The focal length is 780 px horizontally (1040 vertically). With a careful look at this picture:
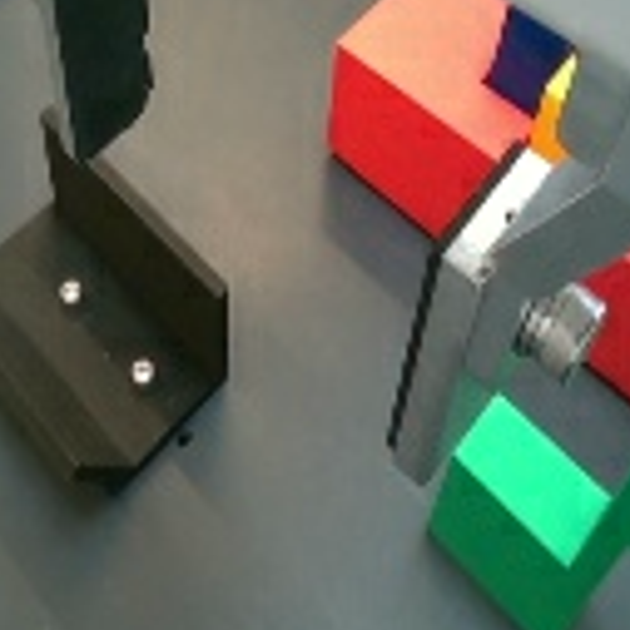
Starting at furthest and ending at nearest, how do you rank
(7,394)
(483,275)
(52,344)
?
(52,344)
(7,394)
(483,275)

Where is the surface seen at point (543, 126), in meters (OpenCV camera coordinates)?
(0.097, -0.060, 0.357)

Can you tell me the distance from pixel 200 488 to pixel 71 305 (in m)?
0.095

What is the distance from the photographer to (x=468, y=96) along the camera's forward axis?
0.384m

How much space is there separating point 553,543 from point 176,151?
0.821 feet

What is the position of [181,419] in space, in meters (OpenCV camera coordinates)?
(-0.059, 0.034, 0.337)

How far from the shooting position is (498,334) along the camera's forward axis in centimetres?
11.8

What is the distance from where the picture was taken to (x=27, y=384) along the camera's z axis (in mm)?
308

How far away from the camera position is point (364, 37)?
399mm

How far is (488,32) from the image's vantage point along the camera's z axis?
1.342 feet

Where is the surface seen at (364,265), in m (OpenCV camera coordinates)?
(0.024, -0.018, 0.399)

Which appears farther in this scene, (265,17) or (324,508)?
(265,17)

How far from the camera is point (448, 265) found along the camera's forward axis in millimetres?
116

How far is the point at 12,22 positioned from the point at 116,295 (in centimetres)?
18.7

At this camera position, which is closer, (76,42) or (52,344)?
(76,42)

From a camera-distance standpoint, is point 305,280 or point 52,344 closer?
point 52,344

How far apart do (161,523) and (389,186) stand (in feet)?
0.592

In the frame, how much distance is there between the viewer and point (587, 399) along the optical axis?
14.71 inches

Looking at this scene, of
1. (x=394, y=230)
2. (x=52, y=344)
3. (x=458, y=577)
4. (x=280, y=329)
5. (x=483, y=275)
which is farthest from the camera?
(x=394, y=230)

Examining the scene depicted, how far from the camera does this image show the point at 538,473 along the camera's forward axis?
11.71 inches

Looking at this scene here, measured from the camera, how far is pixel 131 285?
0.365m

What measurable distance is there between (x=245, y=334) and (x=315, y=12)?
0.195 m

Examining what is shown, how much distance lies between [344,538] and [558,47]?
0.185 metres
